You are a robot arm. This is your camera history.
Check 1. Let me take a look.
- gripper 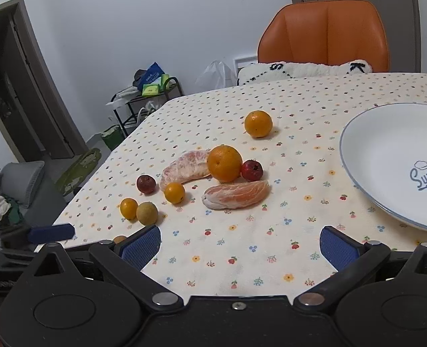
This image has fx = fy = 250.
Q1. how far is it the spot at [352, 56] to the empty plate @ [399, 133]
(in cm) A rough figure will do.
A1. 55 centimetres

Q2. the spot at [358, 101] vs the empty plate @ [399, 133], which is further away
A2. the spot at [358, 101]

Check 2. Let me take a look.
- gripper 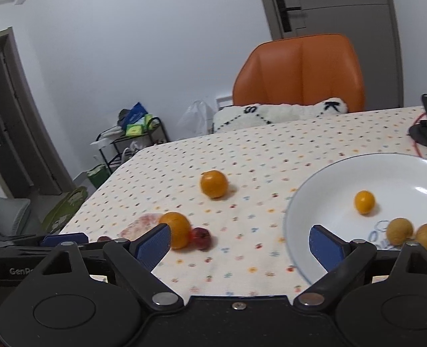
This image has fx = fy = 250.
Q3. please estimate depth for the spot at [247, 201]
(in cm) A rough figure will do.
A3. 32 centimetres

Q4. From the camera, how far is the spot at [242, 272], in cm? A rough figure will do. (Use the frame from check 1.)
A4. 20 centimetres

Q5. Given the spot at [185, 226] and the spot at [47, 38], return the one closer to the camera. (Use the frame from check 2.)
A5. the spot at [185, 226]

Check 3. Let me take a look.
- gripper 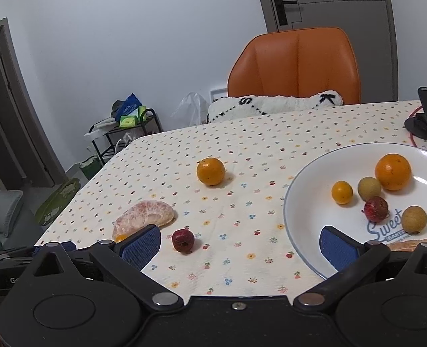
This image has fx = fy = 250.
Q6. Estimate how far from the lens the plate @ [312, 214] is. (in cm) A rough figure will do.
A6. 23 centimetres

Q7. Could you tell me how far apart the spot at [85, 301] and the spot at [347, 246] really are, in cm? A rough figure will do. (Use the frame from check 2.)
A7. 10 centimetres

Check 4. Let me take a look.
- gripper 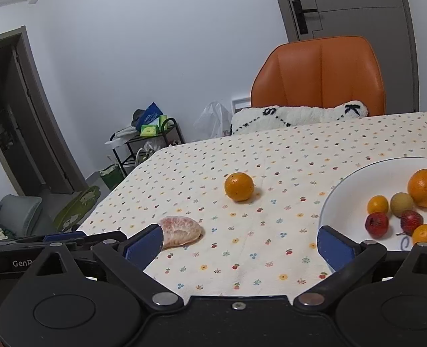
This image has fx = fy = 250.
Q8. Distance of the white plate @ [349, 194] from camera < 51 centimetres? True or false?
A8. true

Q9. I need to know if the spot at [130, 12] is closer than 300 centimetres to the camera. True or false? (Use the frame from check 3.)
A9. true

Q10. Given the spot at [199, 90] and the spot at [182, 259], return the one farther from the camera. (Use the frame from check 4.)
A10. the spot at [199, 90]

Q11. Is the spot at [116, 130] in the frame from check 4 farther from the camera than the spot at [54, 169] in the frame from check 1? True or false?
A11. false

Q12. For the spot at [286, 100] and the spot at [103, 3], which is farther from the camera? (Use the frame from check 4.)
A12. the spot at [103, 3]

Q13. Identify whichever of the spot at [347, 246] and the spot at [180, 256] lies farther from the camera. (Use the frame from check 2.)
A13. the spot at [180, 256]

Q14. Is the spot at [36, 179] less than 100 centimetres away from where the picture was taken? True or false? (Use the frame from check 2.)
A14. false

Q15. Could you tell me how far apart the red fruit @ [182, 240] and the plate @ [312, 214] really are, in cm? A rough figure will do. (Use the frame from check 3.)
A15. 13 centimetres

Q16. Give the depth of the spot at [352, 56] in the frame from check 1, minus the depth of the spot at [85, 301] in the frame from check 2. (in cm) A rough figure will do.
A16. 58 centimetres

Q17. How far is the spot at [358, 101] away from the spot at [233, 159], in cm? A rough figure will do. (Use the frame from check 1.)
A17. 25 centimetres

